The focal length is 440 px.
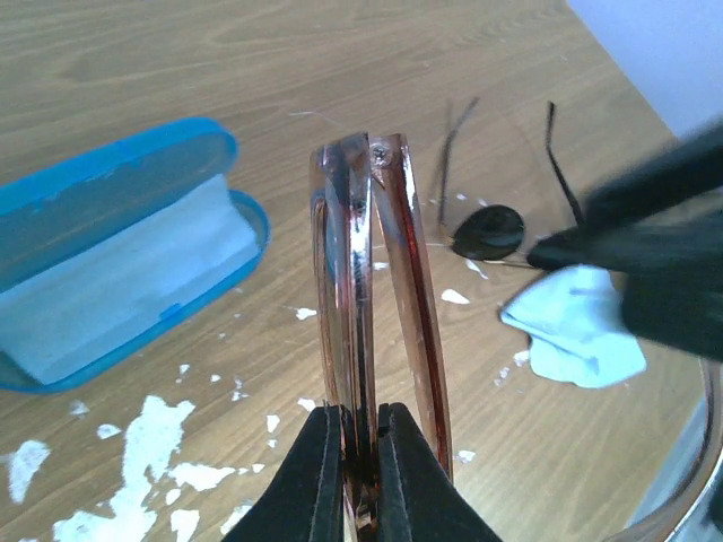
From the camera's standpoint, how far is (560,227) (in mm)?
405

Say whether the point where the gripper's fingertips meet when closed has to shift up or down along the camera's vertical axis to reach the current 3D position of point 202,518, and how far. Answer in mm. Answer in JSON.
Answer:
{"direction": "down", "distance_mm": 93}

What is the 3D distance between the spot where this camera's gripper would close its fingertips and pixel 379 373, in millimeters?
198

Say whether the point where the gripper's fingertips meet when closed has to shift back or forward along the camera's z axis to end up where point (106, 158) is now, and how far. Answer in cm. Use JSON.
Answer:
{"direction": "forward", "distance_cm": 10.4}

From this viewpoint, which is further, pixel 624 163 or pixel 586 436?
pixel 624 163

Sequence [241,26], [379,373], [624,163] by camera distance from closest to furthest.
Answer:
[379,373] < [241,26] < [624,163]

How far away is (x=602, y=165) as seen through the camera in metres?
0.462

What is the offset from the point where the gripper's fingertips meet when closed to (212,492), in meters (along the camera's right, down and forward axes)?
(-0.079, 0.082, 0.139)

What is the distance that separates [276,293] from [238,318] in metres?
0.029

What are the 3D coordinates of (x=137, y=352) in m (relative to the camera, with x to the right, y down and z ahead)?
(-0.124, 0.043, 0.245)

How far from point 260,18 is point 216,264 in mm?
224

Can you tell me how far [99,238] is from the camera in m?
0.236

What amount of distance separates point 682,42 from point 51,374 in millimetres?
714

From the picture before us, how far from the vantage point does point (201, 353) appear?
0.257m

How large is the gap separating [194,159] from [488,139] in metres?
0.280

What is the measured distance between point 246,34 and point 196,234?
0.609ft

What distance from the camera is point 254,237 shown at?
28.2 centimetres

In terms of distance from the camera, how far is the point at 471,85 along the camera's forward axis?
430 mm

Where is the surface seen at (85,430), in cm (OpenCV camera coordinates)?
(-14.0, 7.9, 22.4)

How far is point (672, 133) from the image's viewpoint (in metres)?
0.538

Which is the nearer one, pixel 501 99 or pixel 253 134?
pixel 253 134

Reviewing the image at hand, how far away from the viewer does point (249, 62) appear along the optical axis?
34.1cm

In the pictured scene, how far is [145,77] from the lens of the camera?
30.5 cm

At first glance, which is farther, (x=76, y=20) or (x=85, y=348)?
(x=76, y=20)

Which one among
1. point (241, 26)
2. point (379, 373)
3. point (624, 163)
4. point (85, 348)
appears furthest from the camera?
point (624, 163)

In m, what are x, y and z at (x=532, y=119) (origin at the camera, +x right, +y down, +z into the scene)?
(0.175, -0.159, 0.446)

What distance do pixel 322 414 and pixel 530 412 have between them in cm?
28.1
